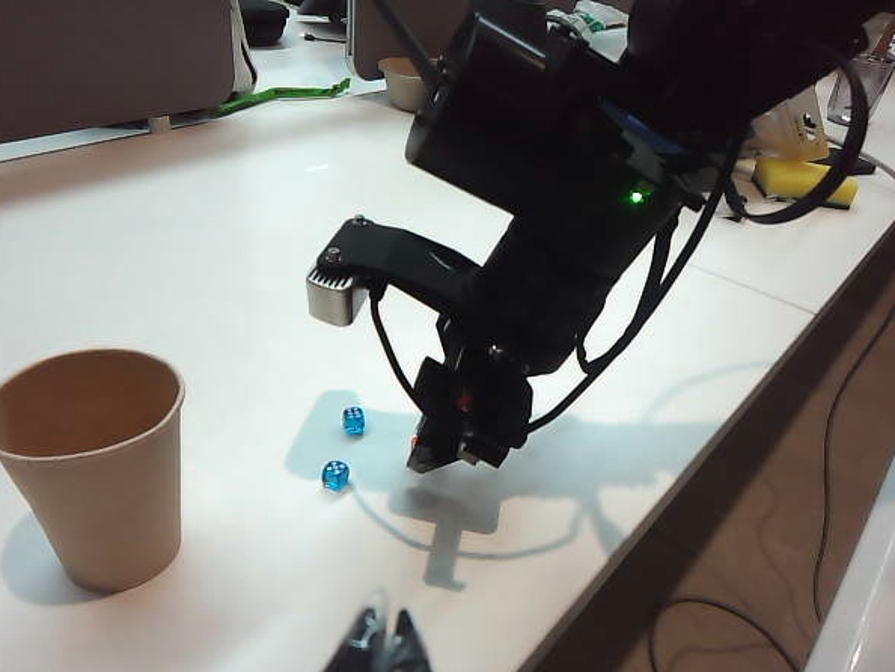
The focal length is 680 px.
From the hand's current position, the cup at pixel (80, 428) is to the left.
For alignment with the blue dice at pixel (335, 475), the direction of travel is left.
Moving straight along its axis, the tool tip reaches the level of the cup at pixel (80, 428) after 196 mm.
